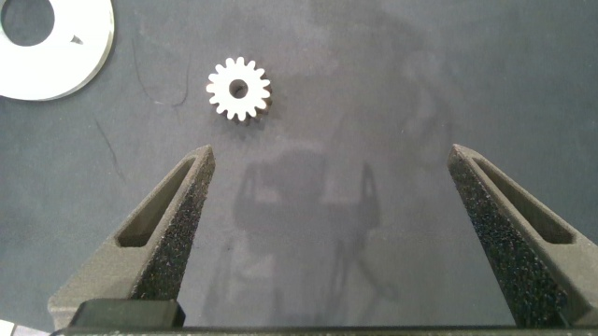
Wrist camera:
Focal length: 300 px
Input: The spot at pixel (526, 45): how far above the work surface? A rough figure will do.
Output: It's 0 cm up.
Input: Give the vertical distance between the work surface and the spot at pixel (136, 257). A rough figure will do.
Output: Its height is 20 cm.
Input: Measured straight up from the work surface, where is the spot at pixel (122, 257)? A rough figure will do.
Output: It's 20 cm up.
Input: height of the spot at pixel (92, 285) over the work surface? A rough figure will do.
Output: Its height is 21 cm.
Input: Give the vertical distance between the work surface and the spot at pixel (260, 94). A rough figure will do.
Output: It's 3 cm up.
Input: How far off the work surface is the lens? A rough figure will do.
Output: It's 28 cm up.
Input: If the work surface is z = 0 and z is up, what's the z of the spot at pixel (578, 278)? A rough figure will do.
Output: It's 21 cm up.
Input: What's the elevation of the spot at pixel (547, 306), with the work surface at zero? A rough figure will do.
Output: Its height is 21 cm.
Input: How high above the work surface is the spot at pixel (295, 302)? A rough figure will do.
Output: Its height is 0 cm.
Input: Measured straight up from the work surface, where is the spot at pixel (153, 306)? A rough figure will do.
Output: It's 21 cm up.
